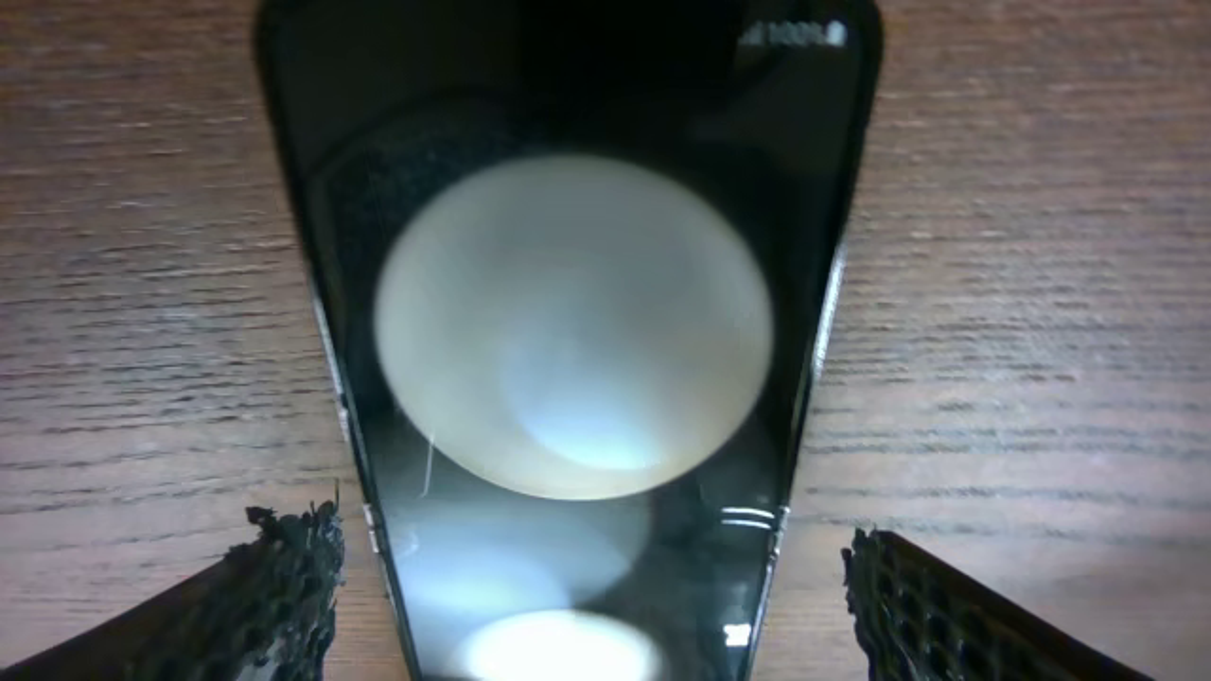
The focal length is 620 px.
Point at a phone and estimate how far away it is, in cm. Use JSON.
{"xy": [570, 163], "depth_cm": 8.1}
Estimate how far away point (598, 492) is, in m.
0.10
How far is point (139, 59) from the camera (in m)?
0.08
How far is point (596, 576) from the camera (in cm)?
11.7
